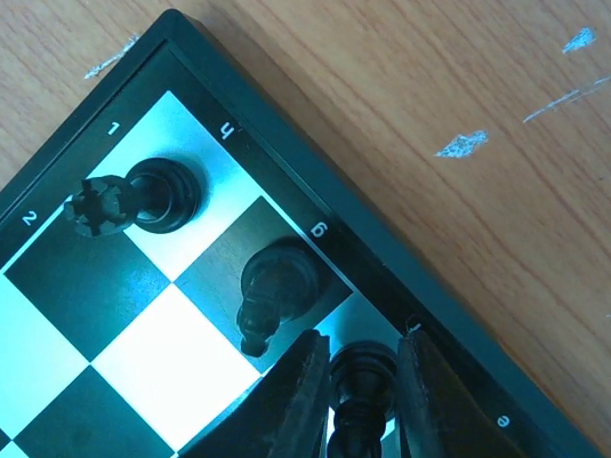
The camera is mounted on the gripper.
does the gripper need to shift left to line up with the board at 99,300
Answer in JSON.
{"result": true}
